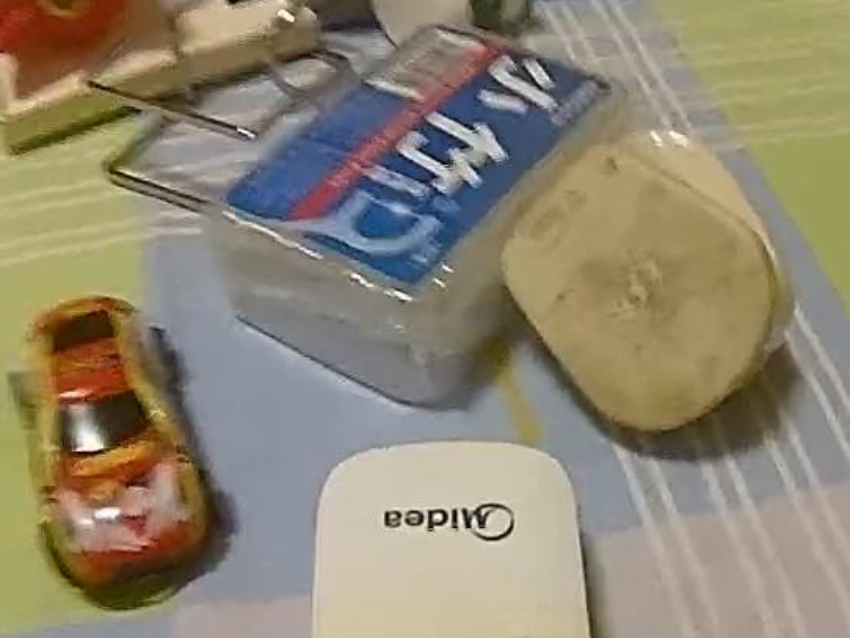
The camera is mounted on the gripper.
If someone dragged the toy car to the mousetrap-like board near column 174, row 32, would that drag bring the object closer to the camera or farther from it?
Farther

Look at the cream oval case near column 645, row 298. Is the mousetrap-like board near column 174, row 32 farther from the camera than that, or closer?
Farther

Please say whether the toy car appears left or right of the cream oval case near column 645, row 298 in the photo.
Left

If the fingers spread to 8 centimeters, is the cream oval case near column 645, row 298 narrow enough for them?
Yes

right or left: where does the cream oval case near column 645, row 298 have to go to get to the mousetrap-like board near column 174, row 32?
Left

